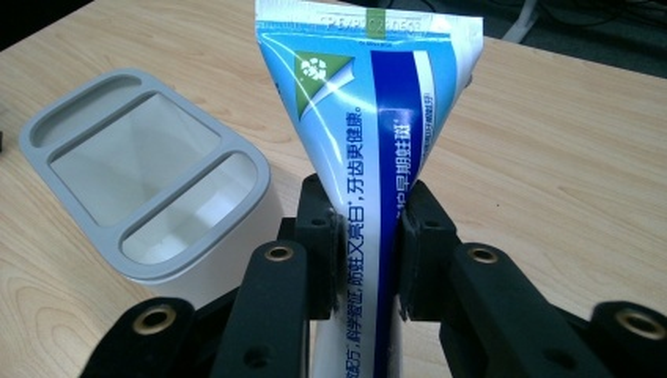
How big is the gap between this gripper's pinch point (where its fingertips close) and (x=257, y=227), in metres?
0.06

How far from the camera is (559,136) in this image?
0.29 metres

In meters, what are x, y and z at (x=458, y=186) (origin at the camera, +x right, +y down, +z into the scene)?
(0.100, -0.002, 0.273)

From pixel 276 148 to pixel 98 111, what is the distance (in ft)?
0.46

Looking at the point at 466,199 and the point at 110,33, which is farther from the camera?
the point at 110,33

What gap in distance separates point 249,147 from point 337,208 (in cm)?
9.1

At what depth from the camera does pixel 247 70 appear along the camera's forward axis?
38.9 centimetres

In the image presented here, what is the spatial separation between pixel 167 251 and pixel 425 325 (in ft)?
0.52

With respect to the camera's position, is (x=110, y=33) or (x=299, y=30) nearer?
(x=299, y=30)

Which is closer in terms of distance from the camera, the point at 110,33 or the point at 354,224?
the point at 354,224

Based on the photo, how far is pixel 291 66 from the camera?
0.08 m

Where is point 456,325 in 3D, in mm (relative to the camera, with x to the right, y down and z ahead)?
(26, 29, 72)

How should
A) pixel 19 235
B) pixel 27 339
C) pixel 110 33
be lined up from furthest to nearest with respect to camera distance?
1. pixel 110 33
2. pixel 19 235
3. pixel 27 339

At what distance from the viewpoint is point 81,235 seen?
0.921 feet

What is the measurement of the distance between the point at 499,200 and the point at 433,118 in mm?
207

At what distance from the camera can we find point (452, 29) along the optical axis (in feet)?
0.28

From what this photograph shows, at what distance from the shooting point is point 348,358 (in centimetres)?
9.0

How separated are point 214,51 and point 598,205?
42.1cm

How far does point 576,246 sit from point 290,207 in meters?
0.21

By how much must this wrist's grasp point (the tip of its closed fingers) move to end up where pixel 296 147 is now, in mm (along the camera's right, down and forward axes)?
(-42, -44, 201)

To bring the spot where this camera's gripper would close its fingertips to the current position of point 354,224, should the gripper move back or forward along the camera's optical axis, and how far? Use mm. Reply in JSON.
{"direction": "back", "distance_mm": 27}

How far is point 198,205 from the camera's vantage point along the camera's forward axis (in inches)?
6.50

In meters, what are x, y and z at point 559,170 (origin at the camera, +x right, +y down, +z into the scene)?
(0.182, -0.014, 0.273)

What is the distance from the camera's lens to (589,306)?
0.21 meters

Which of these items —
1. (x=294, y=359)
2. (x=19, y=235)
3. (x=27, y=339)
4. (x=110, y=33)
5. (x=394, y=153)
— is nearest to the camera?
(x=294, y=359)

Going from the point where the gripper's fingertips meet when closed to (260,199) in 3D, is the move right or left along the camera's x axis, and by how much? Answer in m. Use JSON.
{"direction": "left", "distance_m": 0.040}

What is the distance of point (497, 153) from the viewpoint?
28.8 centimetres
